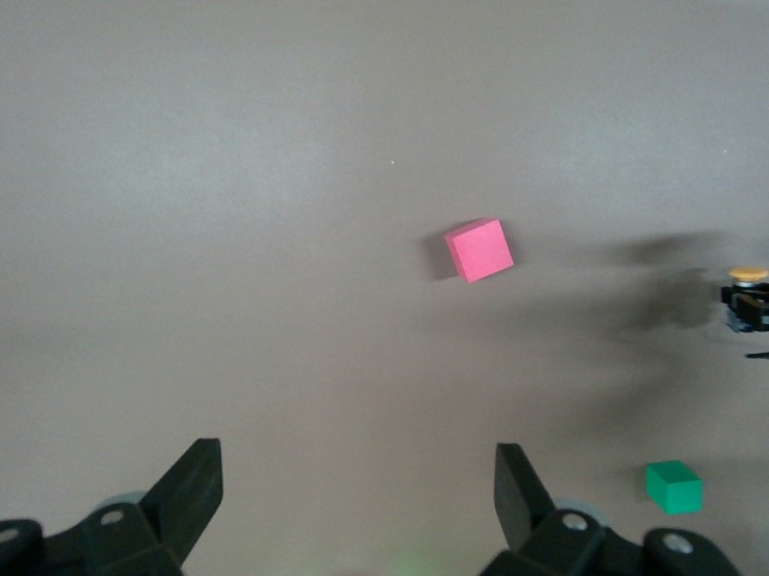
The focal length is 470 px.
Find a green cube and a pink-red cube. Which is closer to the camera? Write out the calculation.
Green cube: at (674, 486), depth ≈ 64.4 cm
Pink-red cube: at (478, 249), depth ≈ 55.6 cm
Comparison: 55.6 < 64.4
Closer to the camera: pink-red cube
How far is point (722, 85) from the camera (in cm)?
58.6
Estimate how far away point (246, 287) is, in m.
0.616
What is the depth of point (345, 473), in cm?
67.5
